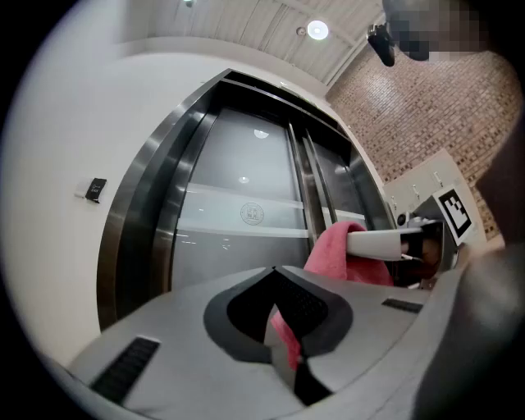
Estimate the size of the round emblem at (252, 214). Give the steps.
Actual span ≈ 12.6 cm
Edge pixels: (247, 203), (257, 224)
Span in pixels = √((257 - 247)² + (224 - 203)²) = 23 px
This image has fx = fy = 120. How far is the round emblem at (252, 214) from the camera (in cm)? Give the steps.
Distance from the camera = focal length · actual span / span in pixels = 120 · 12.6 / 23 = 65.7 cm
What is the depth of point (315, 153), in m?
1.10
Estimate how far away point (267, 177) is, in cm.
81.4
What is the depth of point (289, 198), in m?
0.80
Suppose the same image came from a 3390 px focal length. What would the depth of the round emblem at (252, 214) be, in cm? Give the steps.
Distance from the camera = focal length · actual span / span in pixels = 3390 · 12.6 / 23 = 1857.1 cm
